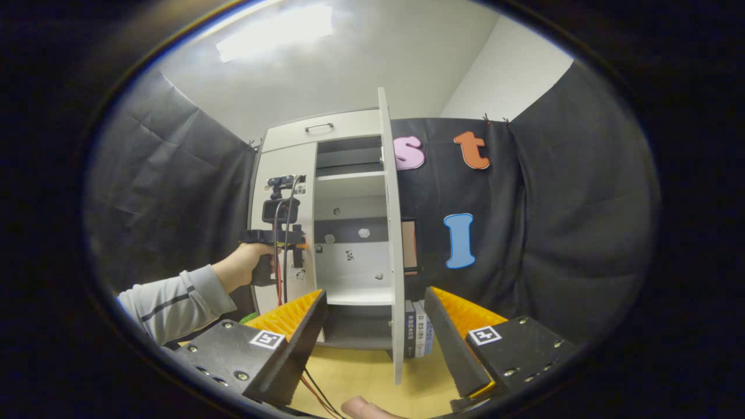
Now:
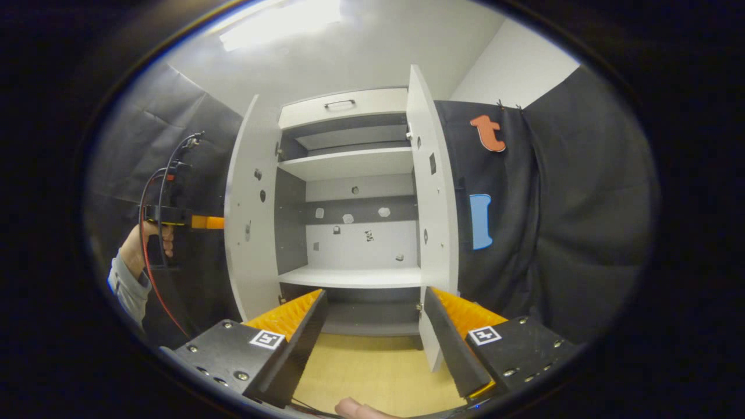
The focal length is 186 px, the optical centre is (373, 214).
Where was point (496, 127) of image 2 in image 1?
[480, 143]
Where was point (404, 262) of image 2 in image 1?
[383, 281]
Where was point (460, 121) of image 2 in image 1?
[443, 139]
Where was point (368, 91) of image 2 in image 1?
[346, 114]
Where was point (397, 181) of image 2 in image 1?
[376, 203]
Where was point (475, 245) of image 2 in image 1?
[454, 264]
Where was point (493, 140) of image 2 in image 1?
[476, 157]
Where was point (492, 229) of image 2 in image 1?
[474, 248]
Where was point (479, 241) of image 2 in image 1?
[460, 260]
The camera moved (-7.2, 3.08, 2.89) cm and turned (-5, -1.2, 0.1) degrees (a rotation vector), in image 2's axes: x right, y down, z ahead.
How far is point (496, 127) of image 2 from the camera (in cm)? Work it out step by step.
In image 1: (480, 143)
Lens distortion: too large to triangulate
Depth by eye: about 79.2 cm
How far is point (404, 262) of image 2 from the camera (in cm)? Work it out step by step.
In image 1: (383, 281)
Lens distortion: too large to triangulate
Depth by eye: about 77.9 cm
